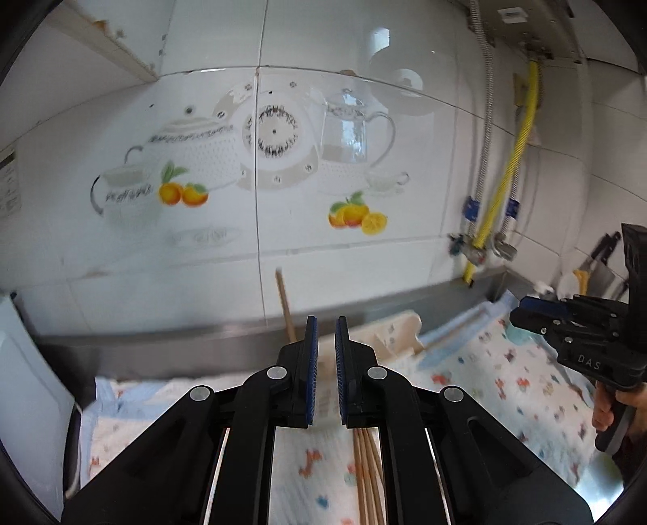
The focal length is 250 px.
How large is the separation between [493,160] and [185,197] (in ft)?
1.84

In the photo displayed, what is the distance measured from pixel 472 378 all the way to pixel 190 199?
22.03 inches

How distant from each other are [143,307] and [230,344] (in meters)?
0.15

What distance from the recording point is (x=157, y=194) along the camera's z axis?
24.7cm

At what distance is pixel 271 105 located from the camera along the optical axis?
252 mm

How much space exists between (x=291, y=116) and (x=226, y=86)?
91 mm

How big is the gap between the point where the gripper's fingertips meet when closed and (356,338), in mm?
215

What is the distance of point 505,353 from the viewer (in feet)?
1.42

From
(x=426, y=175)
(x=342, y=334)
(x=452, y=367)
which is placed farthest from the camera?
(x=452, y=367)

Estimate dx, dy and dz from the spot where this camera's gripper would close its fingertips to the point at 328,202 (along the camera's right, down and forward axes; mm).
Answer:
(4, -115, 206)

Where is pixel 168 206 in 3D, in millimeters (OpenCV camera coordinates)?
(-196, -68, 259)

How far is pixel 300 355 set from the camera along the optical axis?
9.2cm

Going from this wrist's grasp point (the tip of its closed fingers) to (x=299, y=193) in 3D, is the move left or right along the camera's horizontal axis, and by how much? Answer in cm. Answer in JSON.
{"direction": "left", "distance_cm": 3.5}

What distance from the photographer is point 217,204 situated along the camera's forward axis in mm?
284

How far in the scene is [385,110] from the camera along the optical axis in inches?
11.87

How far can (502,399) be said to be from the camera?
1.078 ft

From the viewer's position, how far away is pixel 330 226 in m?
0.35

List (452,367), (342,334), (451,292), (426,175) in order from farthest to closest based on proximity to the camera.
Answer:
1. (451,292)
2. (452,367)
3. (426,175)
4. (342,334)

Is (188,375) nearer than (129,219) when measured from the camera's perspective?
No

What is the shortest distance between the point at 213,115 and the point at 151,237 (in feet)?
0.56

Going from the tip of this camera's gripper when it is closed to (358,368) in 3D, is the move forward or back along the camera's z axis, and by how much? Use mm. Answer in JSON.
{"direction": "back", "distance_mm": 46}

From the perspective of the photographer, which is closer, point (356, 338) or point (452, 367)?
point (356, 338)

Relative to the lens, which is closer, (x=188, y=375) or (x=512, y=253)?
(x=188, y=375)

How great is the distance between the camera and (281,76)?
0.24 metres

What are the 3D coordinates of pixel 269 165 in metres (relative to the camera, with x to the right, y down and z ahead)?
(-0.070, -0.118, 0.286)

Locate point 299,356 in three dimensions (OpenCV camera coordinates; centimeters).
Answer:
(-1.0, 3.7, 9.2)

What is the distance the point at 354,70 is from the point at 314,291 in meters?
0.34
